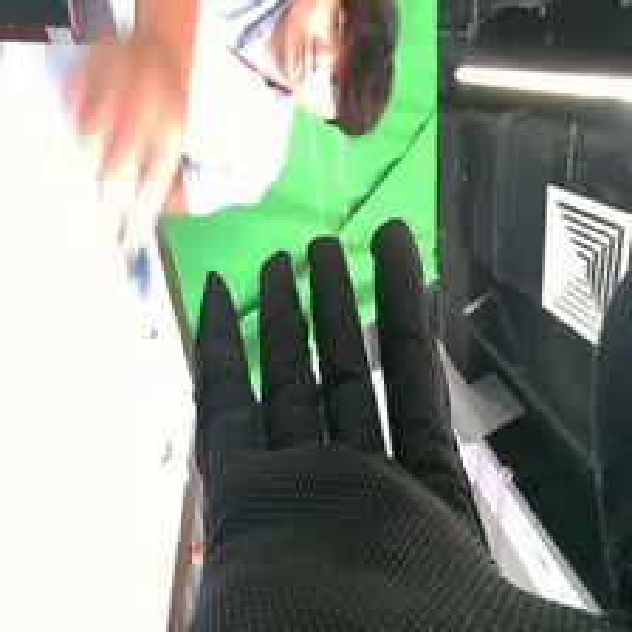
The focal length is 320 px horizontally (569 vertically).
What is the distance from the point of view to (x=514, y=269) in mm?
2624

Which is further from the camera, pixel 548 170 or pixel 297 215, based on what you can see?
pixel 548 170

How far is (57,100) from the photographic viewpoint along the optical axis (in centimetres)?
26.0

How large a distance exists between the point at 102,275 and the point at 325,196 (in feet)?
4.316

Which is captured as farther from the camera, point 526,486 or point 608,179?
point 526,486

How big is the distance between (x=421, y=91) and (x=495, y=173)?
1.456m

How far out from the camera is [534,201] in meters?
2.310

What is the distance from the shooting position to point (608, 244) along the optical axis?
1845 mm

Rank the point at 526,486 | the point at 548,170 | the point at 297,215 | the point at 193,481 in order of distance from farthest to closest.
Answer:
1. the point at 526,486
2. the point at 548,170
3. the point at 297,215
4. the point at 193,481

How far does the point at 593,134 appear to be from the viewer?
184.2 centimetres

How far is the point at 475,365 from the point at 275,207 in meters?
3.224

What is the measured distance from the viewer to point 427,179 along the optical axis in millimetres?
1688

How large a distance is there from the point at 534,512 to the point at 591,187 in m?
1.770

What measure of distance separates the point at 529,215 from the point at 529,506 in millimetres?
1534

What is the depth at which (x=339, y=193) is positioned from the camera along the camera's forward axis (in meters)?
1.555

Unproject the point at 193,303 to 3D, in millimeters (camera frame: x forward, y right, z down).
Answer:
(1495, -593, -27)

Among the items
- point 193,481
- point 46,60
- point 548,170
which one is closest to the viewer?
point 46,60

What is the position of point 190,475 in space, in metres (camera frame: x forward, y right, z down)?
(0.412, -0.167, 0.118)

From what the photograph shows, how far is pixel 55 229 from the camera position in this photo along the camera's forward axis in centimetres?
23.3

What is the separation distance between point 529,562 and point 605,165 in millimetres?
2043

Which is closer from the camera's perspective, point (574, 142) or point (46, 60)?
point (46, 60)

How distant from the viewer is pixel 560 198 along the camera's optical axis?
2.083 meters

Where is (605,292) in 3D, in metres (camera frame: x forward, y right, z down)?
(1.910, 1.728, -0.073)
